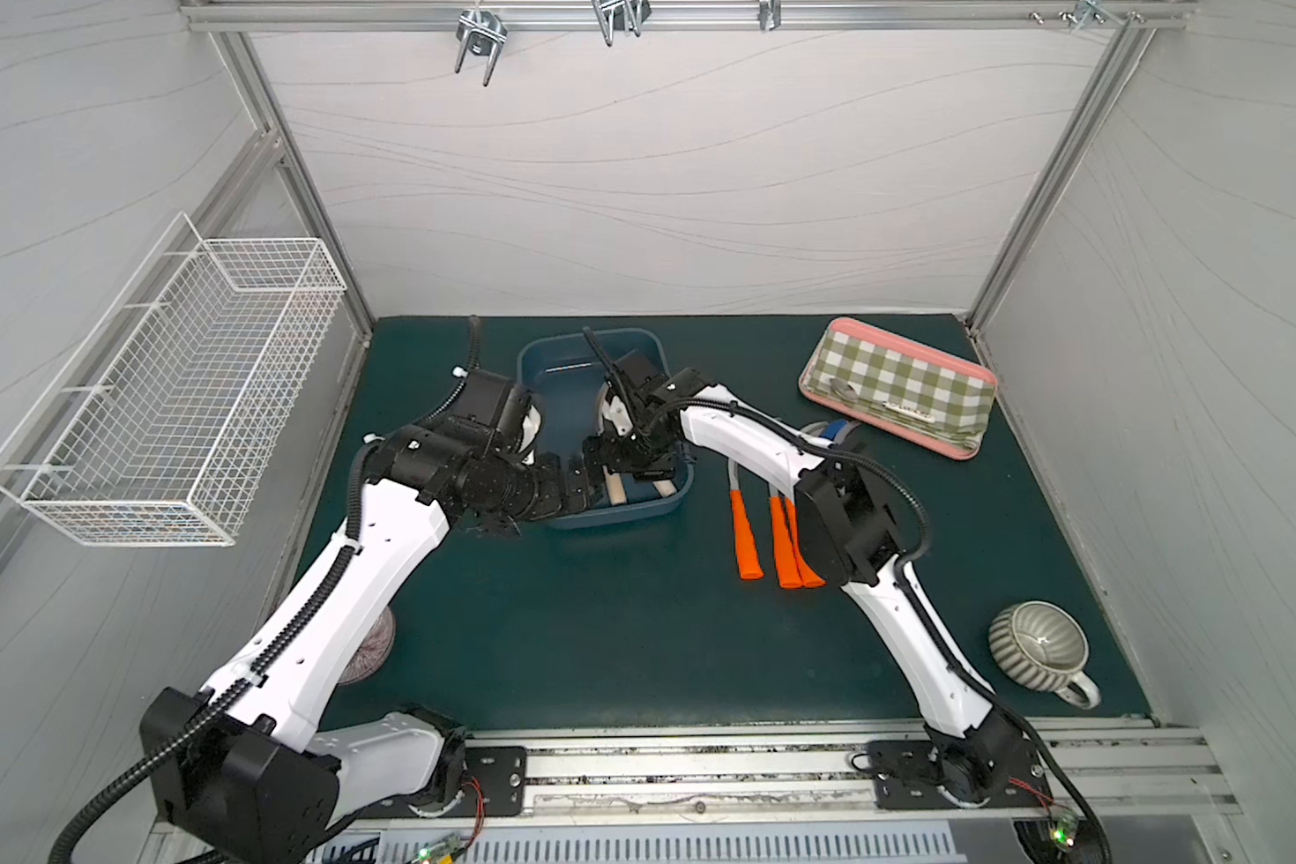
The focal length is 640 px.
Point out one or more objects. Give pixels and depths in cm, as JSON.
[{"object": "aluminium base rail", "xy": [613, 774], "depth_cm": 76.7}, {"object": "pink striped bowl", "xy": [376, 647], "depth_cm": 83.6}, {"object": "pink tray with checkered cloth", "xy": [927, 396], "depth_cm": 112.0}, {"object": "white vent strip", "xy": [480, 846], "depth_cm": 71.4}, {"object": "grey ribbed mug", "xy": [1042, 645], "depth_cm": 84.7}]
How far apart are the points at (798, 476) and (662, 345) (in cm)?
51.7
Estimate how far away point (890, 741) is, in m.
0.774
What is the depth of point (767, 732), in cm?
80.8
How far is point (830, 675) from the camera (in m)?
0.838
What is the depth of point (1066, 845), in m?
0.729
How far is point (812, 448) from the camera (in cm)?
64.7
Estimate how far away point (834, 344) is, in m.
1.182
